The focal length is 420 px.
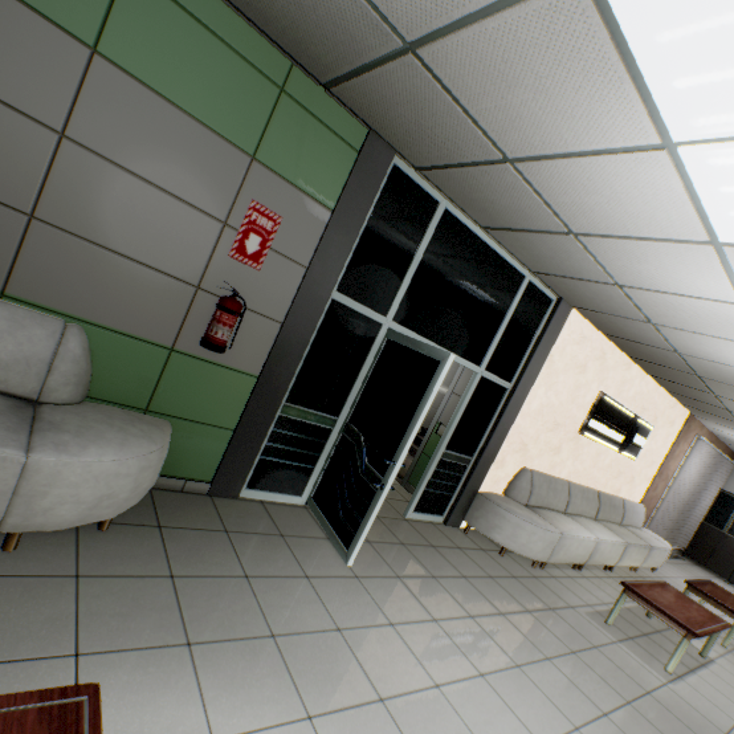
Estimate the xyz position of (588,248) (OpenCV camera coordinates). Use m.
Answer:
(1.88, -1.00, 3.66)

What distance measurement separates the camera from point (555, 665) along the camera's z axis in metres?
3.52

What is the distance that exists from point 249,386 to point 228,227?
1.26m

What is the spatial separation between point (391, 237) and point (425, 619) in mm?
3230

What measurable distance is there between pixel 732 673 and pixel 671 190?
6146mm

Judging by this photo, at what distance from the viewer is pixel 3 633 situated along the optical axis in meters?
1.76

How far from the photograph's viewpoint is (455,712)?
2.51 metres

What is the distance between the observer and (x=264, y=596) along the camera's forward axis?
2.71 meters

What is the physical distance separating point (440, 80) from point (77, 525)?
3.25 metres

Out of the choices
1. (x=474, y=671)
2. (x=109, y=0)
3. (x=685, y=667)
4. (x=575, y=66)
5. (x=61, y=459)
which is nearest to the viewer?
(x=575, y=66)

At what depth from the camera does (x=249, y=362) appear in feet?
11.4

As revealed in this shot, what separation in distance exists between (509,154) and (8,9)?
288cm

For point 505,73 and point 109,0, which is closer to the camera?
point 505,73

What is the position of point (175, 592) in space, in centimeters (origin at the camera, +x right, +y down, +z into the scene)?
(-112, 132, 241)

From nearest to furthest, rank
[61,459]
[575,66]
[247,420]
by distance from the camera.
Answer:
[575,66] → [61,459] → [247,420]

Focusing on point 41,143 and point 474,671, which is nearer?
point 41,143

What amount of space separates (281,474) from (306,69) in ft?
10.8

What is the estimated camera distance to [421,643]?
2.99 metres

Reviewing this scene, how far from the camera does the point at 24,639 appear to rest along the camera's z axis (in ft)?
5.85

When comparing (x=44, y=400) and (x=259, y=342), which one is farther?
(x=259, y=342)

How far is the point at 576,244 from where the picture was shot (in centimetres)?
369

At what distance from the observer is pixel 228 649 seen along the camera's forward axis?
2.20m

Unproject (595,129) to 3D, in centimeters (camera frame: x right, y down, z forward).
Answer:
(119, -123, 226)
